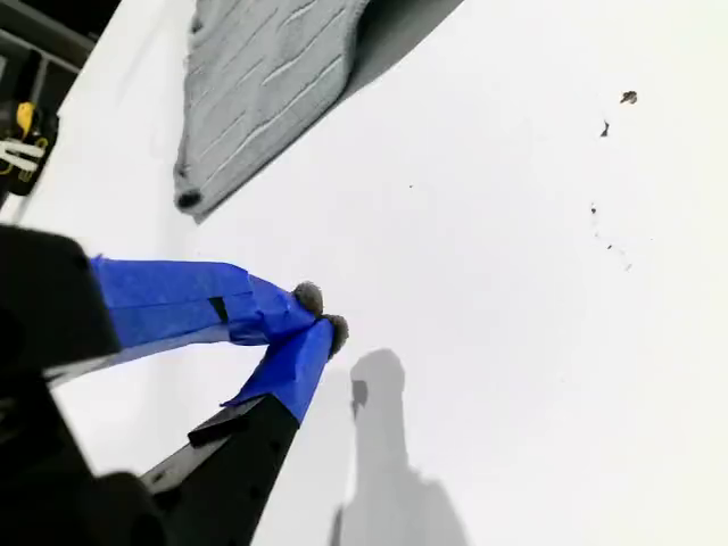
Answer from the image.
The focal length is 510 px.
Prompt: What's the distance from my viewpoint to the towel at (263, 80)?
Response: 26.4 cm

Prompt: Camera-to-spot at (660, 94) range?
Response: 11.8 cm

Prompt: Depth to the spot at (135, 245), please.
Response: 35.4 cm

Prompt: what is distance of the spot at (590, 518) to the camera
Response: 10.4 cm

Prompt: Depth of the spot at (601, 83) from the viewer?
Response: 13.0 cm

Prompt: Next: the spot at (134, 421) or the spot at (658, 465), which is closer to the camera?
Response: the spot at (658, 465)

